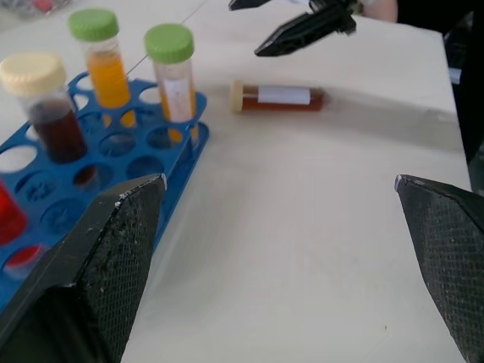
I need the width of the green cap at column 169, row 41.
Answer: 34 millimeters
